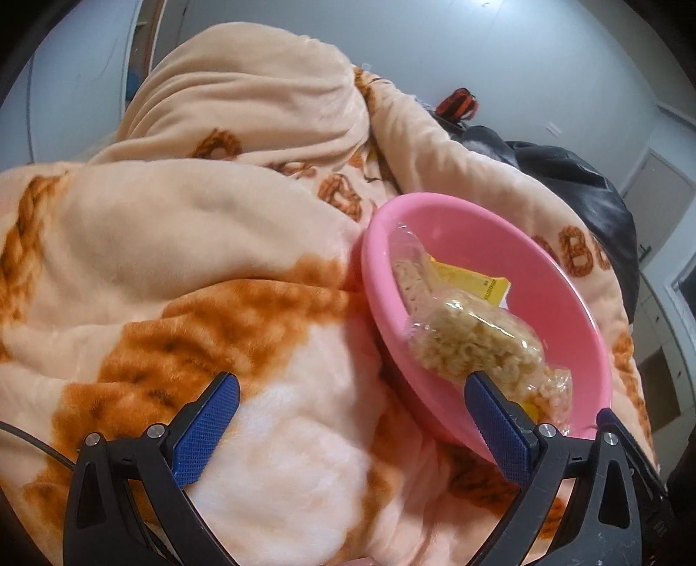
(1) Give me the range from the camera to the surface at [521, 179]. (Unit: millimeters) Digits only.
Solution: 334
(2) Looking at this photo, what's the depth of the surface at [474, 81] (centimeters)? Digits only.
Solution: 141
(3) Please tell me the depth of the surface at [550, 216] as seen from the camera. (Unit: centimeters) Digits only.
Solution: 31
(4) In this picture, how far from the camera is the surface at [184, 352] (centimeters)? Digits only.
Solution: 11
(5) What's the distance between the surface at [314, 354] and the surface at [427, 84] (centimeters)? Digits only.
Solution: 224
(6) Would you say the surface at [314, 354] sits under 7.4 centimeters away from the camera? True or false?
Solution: False.
